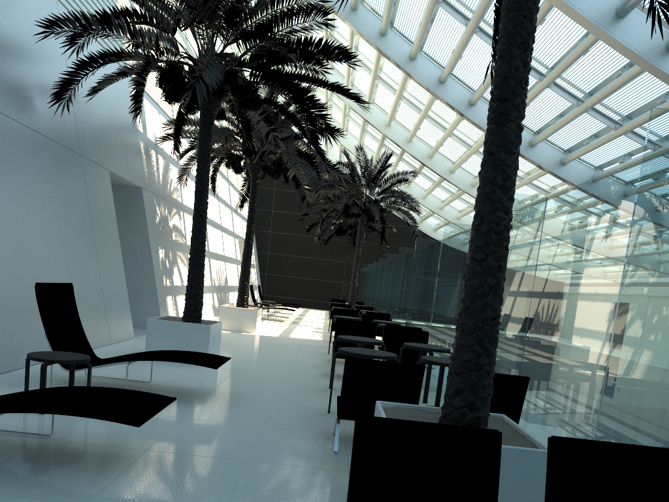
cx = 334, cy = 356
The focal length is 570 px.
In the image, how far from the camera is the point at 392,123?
67.8 ft

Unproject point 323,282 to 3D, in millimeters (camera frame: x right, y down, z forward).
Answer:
(-681, -4464, 33920)

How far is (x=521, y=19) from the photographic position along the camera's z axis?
359cm

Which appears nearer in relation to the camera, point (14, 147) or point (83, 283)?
point (14, 147)

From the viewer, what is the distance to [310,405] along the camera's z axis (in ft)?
22.9

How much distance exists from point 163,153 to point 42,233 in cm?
784

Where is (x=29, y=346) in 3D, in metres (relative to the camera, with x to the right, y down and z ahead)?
(-4.00, -0.13, 7.46)

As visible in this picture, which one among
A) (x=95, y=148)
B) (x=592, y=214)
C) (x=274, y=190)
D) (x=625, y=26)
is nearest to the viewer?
(x=592, y=214)

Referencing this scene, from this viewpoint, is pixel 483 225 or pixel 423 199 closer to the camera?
pixel 483 225

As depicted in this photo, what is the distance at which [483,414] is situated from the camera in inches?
151

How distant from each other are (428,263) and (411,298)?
2.61ft

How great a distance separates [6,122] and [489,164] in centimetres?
679

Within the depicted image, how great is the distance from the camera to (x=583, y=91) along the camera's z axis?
39.2 ft

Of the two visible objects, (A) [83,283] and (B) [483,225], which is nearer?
(B) [483,225]

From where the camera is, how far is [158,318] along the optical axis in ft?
31.0

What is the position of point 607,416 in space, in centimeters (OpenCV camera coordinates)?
(161, 35, 337)

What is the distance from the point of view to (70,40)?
8.72m

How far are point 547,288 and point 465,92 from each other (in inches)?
433

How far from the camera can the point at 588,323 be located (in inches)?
187

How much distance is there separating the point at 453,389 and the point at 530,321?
264 cm

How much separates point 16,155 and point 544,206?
680cm

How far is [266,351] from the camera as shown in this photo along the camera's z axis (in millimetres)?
11721

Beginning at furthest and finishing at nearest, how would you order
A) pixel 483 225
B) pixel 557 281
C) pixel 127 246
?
pixel 127 246, pixel 557 281, pixel 483 225
